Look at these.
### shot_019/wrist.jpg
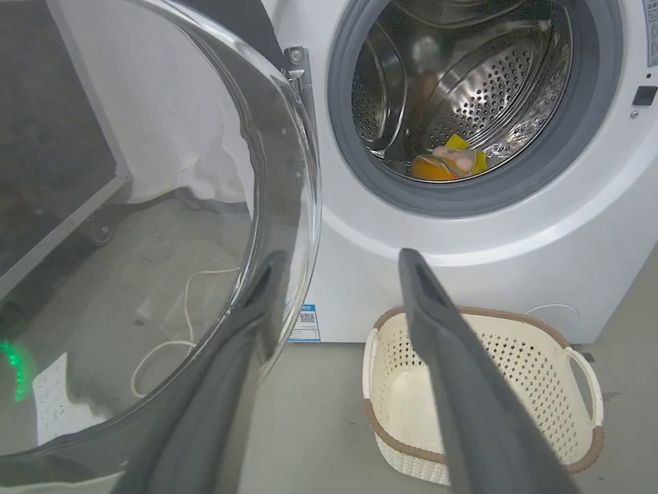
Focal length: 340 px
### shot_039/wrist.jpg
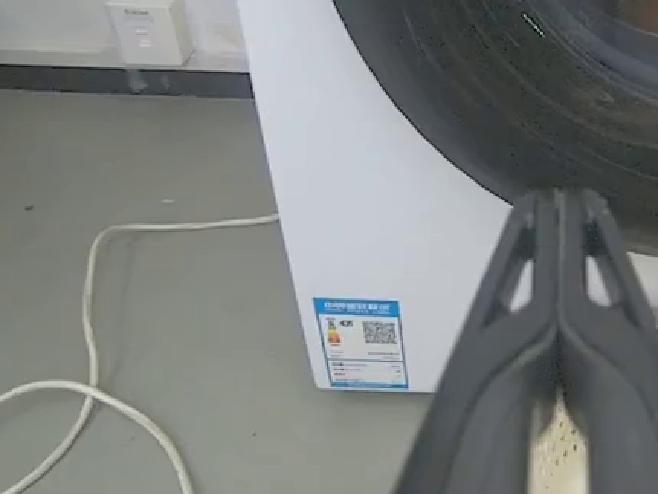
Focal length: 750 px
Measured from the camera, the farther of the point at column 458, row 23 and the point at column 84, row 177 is the point at column 84, row 177.
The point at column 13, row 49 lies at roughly 1301 mm from the camera.
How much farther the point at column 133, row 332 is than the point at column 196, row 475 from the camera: 151 mm.
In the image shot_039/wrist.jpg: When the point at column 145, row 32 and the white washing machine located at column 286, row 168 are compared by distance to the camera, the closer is the white washing machine located at column 286, row 168.
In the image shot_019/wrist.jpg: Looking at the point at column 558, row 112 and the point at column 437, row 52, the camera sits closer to the point at column 558, row 112.
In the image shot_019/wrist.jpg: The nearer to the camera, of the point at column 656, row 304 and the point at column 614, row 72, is the point at column 614, row 72.
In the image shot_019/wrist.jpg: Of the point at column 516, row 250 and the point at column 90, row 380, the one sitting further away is the point at column 90, row 380.
